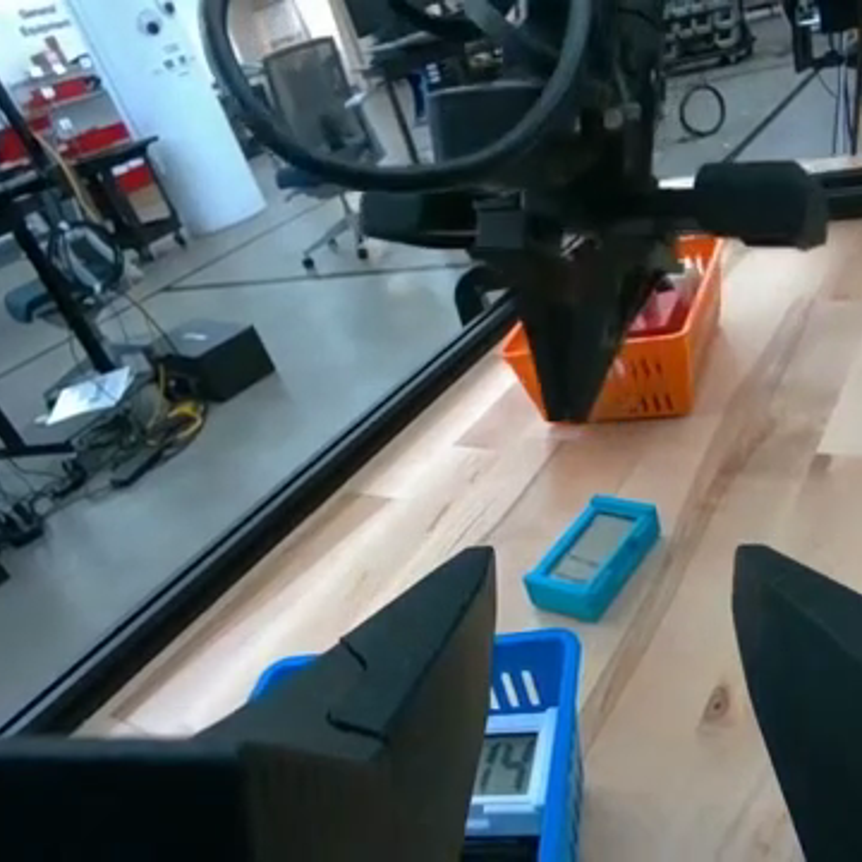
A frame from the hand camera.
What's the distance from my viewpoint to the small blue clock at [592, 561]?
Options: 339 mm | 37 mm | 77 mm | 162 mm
339 mm
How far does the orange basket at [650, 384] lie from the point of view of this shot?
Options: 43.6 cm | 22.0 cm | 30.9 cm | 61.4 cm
43.6 cm
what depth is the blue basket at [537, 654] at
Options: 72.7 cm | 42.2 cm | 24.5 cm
24.5 cm
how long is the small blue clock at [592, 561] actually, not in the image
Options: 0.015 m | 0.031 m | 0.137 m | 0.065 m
0.065 m
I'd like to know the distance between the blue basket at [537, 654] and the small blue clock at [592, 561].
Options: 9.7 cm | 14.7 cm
9.7 cm
